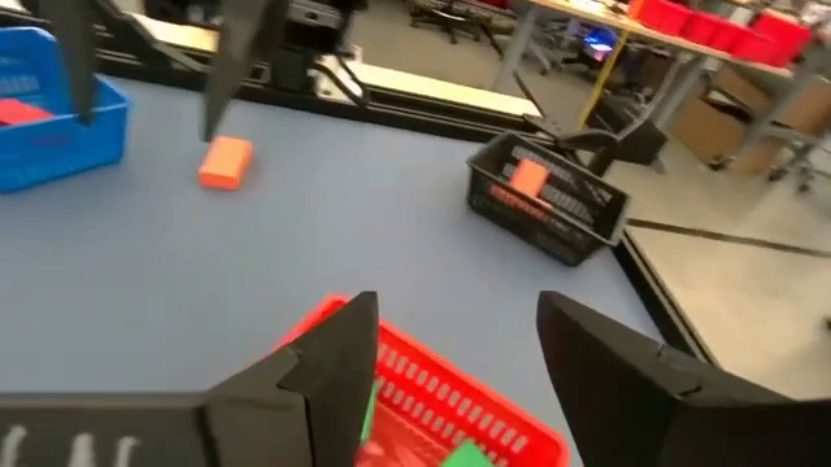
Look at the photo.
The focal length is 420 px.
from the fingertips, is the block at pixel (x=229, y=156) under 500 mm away yep
